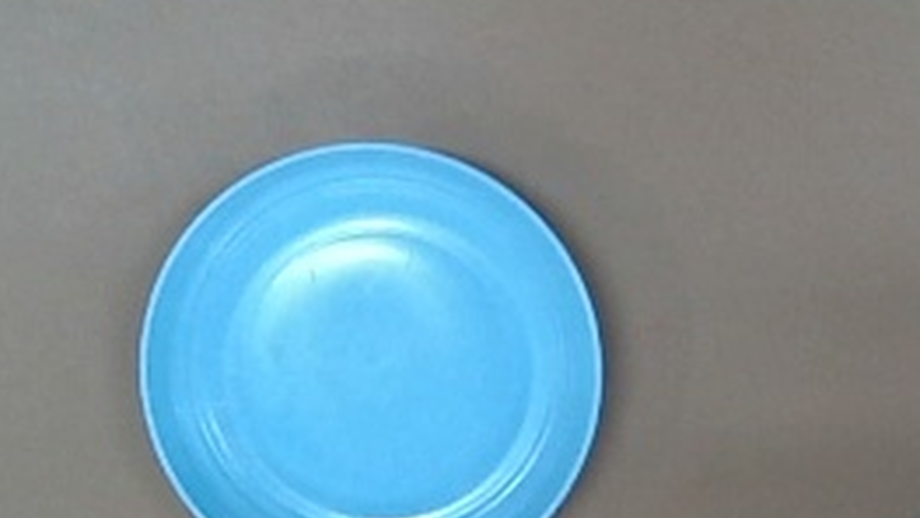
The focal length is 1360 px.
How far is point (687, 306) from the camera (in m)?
0.611
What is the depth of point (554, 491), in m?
0.593
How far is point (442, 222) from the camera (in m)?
0.597
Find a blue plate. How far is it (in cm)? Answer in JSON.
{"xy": [372, 369], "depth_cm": 60.5}
